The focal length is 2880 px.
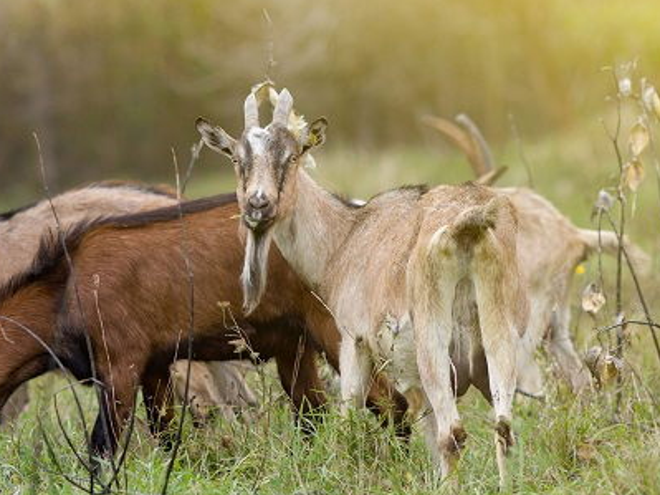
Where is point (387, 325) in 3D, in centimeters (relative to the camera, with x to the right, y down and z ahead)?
(22, 30, 1113)

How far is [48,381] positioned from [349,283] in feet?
12.3

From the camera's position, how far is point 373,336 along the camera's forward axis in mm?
11508

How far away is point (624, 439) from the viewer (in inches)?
416

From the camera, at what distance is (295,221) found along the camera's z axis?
12.3m

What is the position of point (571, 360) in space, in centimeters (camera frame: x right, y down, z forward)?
(123, 57, 1472)

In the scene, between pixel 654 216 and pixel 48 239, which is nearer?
pixel 48 239

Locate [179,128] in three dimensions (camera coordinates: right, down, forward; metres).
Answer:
(-2.43, -1.92, 46.54)

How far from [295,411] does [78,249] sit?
1237 millimetres

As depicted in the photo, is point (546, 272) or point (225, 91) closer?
point (546, 272)

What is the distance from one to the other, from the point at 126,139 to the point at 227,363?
31.8m

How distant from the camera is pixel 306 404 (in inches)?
514

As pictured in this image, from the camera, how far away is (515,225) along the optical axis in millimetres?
11168

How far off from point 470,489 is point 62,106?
115 ft

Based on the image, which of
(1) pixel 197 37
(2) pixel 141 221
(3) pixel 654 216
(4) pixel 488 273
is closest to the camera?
(4) pixel 488 273

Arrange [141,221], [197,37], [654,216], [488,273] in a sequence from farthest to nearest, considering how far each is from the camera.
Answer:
[197,37] > [654,216] > [141,221] > [488,273]

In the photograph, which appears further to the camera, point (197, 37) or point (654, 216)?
point (197, 37)

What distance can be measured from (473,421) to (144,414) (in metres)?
1.98

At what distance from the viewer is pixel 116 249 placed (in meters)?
12.7

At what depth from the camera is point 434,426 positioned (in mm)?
11242

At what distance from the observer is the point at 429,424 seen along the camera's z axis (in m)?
11.3

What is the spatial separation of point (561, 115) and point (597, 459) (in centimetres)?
3329

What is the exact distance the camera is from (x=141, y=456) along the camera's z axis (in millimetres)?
12463
